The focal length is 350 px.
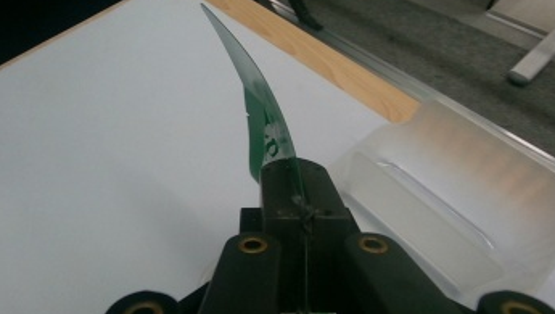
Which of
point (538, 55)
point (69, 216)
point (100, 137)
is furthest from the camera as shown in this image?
point (538, 55)

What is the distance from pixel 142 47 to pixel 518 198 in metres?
0.44

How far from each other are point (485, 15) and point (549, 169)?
1.48 meters

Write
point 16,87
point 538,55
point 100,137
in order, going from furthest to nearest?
point 538,55
point 16,87
point 100,137

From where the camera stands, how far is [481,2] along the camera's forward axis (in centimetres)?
148.2

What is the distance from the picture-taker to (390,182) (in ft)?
1.04

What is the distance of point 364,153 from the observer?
35.5 cm

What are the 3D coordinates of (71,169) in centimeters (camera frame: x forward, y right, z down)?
(35.6, -21.7, 1.3)

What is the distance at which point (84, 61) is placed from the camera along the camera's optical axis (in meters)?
0.44

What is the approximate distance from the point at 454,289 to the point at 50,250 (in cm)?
35.5

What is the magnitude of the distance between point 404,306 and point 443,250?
0.28m

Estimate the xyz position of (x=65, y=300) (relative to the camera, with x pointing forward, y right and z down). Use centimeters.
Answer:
(28.4, -18.1, 12.2)

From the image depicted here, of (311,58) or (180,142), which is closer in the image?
(180,142)

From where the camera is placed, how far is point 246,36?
46.0cm

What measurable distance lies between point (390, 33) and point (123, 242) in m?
1.36

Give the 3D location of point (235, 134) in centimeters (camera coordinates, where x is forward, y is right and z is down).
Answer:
(37.4, -4.5, -2.4)

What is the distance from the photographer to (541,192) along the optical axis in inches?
10.06

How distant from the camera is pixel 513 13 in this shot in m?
1.44

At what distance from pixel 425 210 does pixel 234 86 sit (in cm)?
24.5

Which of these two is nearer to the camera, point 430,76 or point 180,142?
point 180,142

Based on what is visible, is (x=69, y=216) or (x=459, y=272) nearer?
(x=459, y=272)

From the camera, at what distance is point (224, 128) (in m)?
0.38

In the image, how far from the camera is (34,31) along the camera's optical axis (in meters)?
0.77
